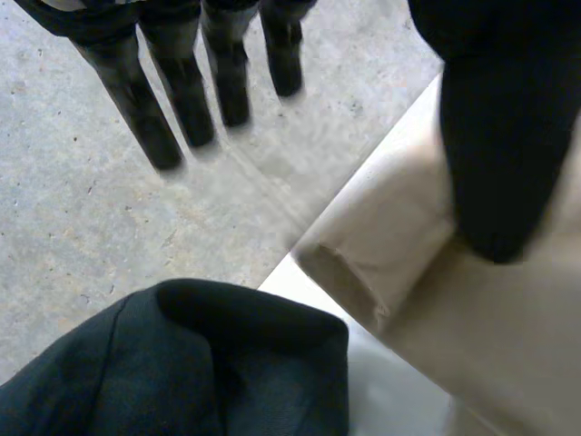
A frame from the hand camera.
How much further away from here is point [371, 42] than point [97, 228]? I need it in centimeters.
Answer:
About 16.1 cm.
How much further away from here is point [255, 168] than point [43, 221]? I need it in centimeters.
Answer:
About 9.8 cm.
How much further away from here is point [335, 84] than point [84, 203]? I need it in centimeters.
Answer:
About 13.6 cm.
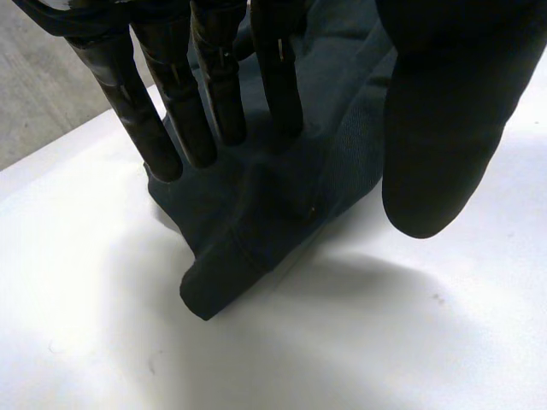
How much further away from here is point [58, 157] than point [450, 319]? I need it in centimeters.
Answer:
About 27.6 cm.
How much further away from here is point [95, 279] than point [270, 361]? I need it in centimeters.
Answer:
About 7.4 cm.
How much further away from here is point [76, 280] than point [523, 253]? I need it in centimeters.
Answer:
About 6.7 cm.
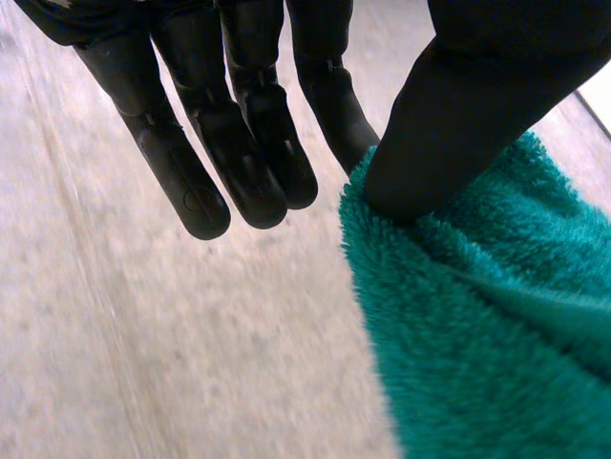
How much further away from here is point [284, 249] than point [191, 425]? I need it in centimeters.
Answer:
About 21.5 cm.
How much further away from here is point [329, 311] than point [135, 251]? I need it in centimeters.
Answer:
About 12.7 cm.
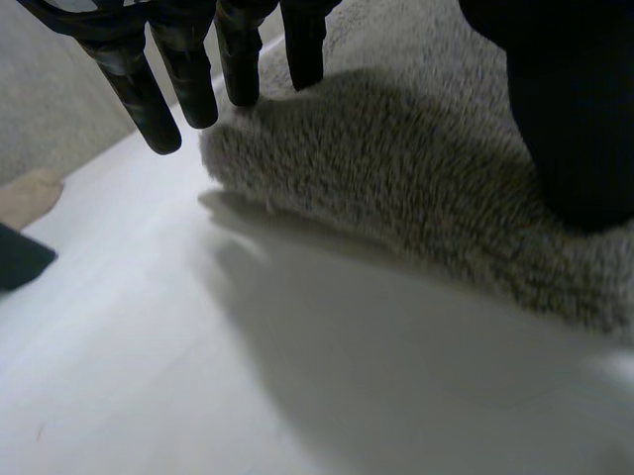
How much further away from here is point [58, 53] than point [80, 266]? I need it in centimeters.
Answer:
About 25.7 cm.
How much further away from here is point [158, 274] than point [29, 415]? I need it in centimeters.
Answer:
About 4.6 cm.
